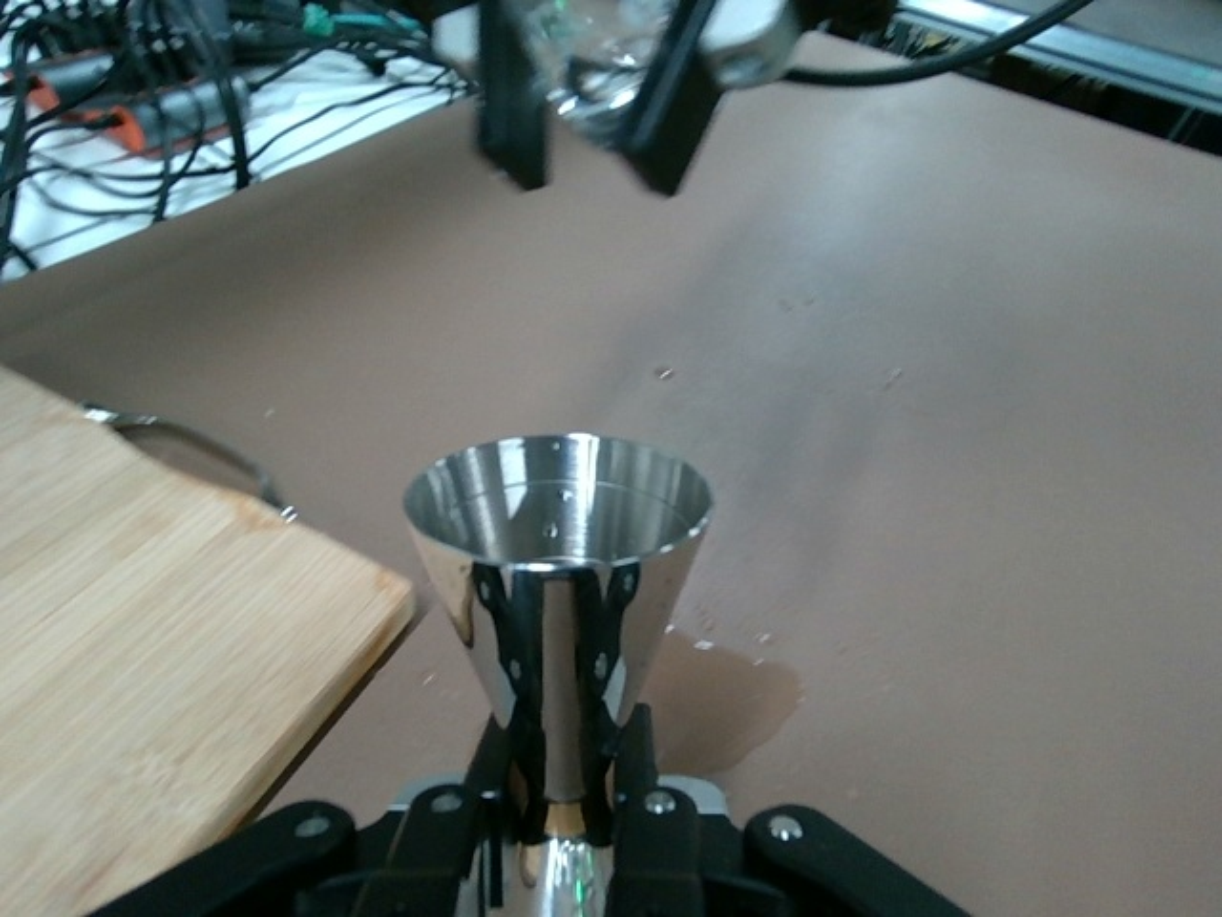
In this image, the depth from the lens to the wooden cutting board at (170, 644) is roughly 0.239 m.
